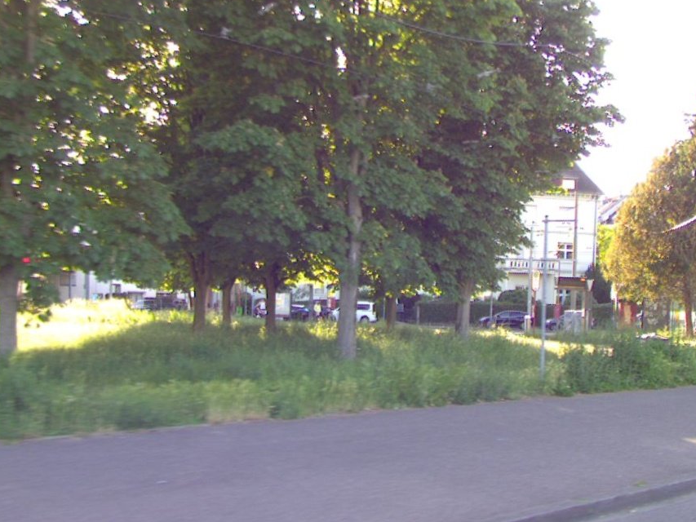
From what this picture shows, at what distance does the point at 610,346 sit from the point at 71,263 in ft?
33.0

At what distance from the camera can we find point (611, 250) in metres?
38.0

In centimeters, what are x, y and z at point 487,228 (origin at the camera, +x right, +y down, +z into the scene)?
(397, -85, 2335)

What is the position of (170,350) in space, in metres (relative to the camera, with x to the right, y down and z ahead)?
(-4.08, 1.99, 18.49)

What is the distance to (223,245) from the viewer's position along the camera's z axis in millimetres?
23519

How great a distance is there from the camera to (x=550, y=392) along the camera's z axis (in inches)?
525

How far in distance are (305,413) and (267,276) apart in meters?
23.4

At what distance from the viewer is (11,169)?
562 inches

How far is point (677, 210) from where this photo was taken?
37.5 metres

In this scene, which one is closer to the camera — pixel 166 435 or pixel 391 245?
pixel 166 435

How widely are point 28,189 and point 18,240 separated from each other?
0.94m

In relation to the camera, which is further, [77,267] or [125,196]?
[125,196]

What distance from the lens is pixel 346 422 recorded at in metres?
9.61

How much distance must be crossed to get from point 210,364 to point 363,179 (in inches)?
235

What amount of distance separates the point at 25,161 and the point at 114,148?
1.61 metres

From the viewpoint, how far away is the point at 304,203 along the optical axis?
63.3ft

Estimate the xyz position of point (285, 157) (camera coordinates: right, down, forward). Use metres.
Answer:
(-1.35, -2.12, 17.61)

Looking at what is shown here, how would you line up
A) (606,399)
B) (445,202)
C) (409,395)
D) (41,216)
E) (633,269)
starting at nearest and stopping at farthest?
1. (409,395)
2. (606,399)
3. (41,216)
4. (445,202)
5. (633,269)

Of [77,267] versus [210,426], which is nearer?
[210,426]

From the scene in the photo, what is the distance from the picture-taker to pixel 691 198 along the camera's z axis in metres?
34.8

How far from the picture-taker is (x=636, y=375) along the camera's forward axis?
15.5 m

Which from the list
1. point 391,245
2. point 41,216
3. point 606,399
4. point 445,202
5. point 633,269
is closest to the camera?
point 606,399

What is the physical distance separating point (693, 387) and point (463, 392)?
5.92m
